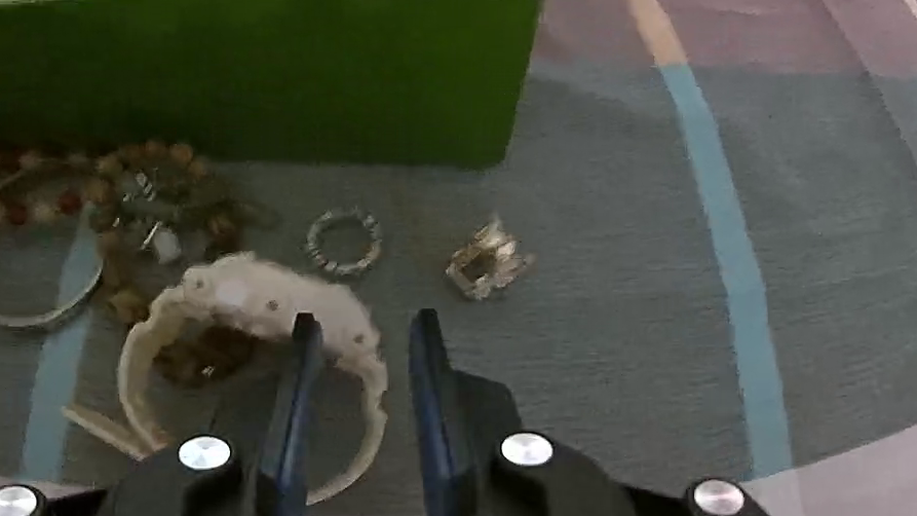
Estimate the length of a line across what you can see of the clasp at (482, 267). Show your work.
Real size ~ 2.2 cm
Edges: (458, 290), (515, 238)
Size in pixels = sqrt((515 - 458)**2 + (290 - 238)**2) = 77 px
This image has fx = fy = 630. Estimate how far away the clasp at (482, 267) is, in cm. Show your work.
Distance from the camera = focal length * real size / size in pixels = 630 * 2.2 / 77 = 18.0 cm
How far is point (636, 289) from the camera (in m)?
0.18
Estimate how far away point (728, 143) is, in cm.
20.9
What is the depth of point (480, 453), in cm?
8.2
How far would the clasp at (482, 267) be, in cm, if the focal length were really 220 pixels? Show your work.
Distance from the camera = focal length * real size / size in pixels = 220 * 2.2 / 77 = 6.3 cm
